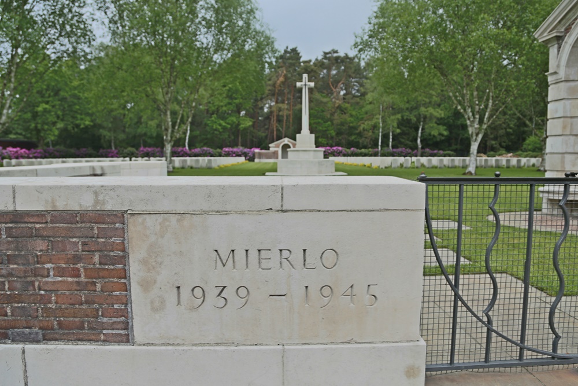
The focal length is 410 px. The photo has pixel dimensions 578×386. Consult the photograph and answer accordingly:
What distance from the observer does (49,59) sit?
18.0 metres

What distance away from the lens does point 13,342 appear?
8.19 ft

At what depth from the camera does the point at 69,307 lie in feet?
8.07

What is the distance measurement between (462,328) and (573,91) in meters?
7.44

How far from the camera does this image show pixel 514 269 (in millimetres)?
4809

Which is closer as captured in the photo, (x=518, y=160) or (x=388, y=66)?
(x=388, y=66)

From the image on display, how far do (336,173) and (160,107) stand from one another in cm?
1217

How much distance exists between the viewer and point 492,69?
1825cm

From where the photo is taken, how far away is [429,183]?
264 centimetres

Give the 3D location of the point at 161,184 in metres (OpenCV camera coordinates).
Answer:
(-0.74, -0.05, 2.38)

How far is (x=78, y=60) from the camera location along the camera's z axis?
18.9 m

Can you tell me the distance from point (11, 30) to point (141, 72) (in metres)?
6.33

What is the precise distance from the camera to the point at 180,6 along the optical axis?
20531 millimetres

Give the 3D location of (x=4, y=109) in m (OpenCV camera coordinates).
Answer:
(-12.11, -3.55, 17.45)

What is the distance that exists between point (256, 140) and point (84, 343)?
55.5m

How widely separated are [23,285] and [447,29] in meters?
19.6

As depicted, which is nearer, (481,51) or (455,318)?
(455,318)

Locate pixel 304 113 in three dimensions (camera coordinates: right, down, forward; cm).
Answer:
(74, -383, 1966)

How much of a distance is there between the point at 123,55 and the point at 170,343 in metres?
22.2

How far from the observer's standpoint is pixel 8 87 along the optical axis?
17.8m

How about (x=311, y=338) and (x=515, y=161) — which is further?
(x=515, y=161)

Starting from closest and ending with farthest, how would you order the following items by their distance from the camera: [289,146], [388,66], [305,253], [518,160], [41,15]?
[305,253] → [41,15] → [388,66] → [518,160] → [289,146]

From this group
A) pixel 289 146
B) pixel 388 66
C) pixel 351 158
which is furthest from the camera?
pixel 289 146
